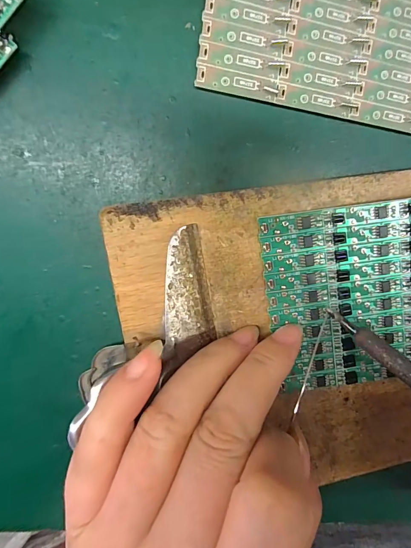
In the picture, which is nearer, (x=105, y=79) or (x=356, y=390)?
(x=105, y=79)

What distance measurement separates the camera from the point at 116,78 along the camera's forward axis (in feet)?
0.41

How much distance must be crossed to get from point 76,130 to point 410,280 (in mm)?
148

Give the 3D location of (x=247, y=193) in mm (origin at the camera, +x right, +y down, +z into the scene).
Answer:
(18, -33, 129)

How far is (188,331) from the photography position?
0.13 m

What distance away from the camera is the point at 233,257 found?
135 millimetres

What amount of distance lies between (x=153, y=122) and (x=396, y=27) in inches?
4.13

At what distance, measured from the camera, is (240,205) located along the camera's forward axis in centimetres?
13.0

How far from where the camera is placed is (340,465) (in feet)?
0.52

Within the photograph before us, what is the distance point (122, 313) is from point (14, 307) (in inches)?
1.69

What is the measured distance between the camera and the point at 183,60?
123mm

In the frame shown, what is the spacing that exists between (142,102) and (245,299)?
3.46 inches

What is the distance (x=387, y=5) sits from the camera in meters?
0.11

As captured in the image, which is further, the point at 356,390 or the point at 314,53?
the point at 356,390

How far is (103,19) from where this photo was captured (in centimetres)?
12.1

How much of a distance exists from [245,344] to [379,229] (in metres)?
0.07

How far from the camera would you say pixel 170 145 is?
0.13 m

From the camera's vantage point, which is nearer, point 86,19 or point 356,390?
point 86,19

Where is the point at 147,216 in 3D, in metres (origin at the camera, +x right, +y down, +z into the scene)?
(-0.021, -0.023, 0.130)

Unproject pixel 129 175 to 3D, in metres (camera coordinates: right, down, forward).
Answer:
(-0.028, -0.040, 0.132)

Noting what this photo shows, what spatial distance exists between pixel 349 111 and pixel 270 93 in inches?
1.32
